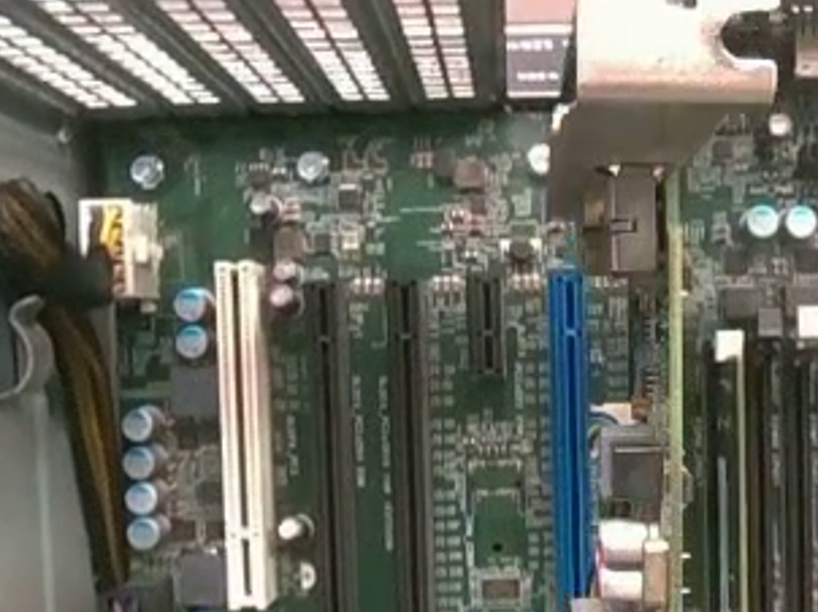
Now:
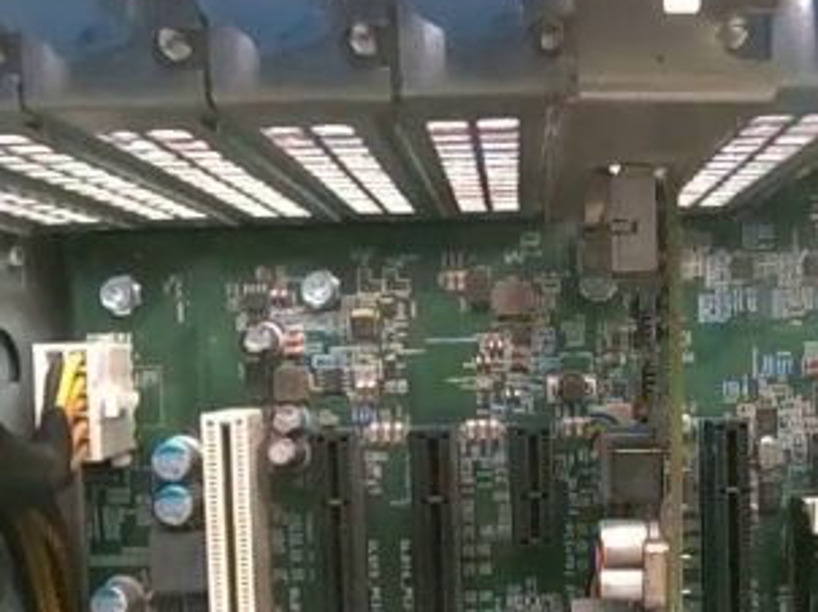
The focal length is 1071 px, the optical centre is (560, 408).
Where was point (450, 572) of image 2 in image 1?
[419, 400]
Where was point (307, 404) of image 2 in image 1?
[301, 262]
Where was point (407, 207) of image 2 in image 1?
[382, 91]
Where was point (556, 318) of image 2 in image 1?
[507, 191]
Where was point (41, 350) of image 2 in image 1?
[86, 205]
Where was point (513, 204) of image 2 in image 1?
[469, 89]
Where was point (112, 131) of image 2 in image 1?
out of view
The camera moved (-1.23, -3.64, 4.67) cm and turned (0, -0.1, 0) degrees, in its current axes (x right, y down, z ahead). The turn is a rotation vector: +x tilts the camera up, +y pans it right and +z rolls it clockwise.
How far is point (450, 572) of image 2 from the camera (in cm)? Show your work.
In image 1: (419, 400)
Lens distortion: small
Corrected for the turn = (419, 400) rotated by (0, 0.1, 0) degrees = (421, 400)
Shift in y = 400 - 572 = -172 px
Pixels from centre = 400 - 408 = -8 px
Depth = (focal length * move down - pixels from centre * move ahead) / shift = (1071 * (-3.64) - (-8) * 4.67) / (-172) = (-3898.44 - (-37.36)) / (-172) = -3861.08 / (-172) = 22.4 cm
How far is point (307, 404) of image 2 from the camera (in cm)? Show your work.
In image 1: (301, 262)
Lens distortion: small
Corrected for the turn = (301, 262) rotated by (0, 0.1, 0) degrees = (303, 262)
Shift in y = 262 - 404 = -142 px
Pixels from centre = 262 - 408 = -146 px
Depth = (focal length * move down - pixels from centre * move ahead) / shift = (1071 * (-3.64) - (-146) * 4.67) / (-142) = (-3898.44 - (-681.82)) / (-142) = -3216.62 / (-142) = 22.7 cm
